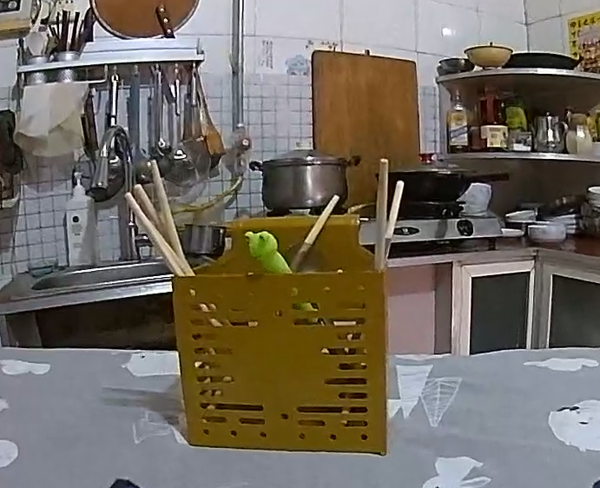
Give the depth of pixel 36,208 relative to the camera. Report lengths in metres. Digits only. Answer: 1.55
How far away does pixel 137,269 sit from the point where this was shot in metres? Digits only. Answer: 1.44
Checking: how far is pixel 511,181 from my camera right now in metres? Digits only. Answer: 2.12
please estimate depth for pixel 115,237
Report lengths in metres. Digits only. Answer: 1.63
Report the point-to-point distance between pixel 511,181 and pixel 137,269. Report lengths in metres. Digits only. Answer: 1.53
